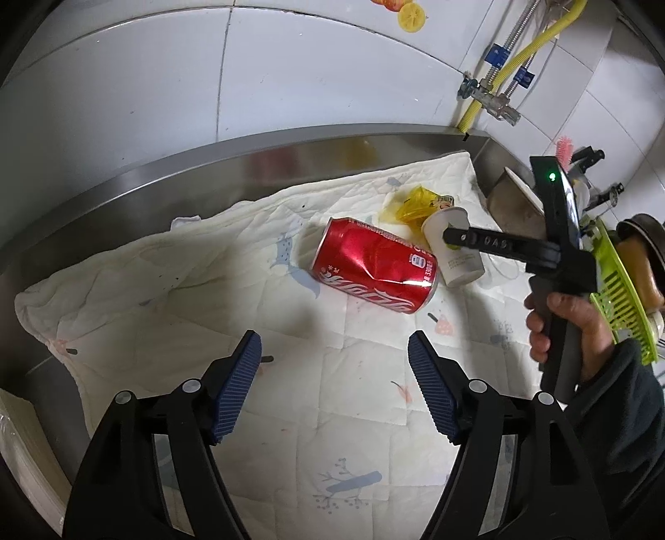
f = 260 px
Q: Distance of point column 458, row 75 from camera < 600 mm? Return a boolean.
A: True
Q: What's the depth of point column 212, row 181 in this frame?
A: Its depth is about 16.3 cm.
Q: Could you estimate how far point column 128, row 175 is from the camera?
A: 12.2 cm from the camera.
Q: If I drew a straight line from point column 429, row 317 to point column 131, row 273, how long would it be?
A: That's roughly 28.0 cm.
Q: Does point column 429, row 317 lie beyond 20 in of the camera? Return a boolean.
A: False
